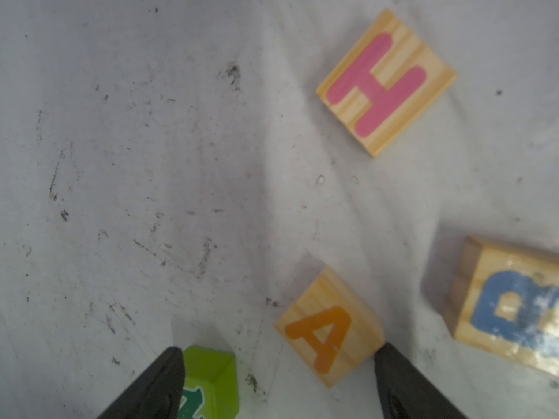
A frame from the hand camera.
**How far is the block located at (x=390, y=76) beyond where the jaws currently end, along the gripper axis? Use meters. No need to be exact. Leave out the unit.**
0.02

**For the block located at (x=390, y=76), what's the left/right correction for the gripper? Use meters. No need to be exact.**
right: 0.03

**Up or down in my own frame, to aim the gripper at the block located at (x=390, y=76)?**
up

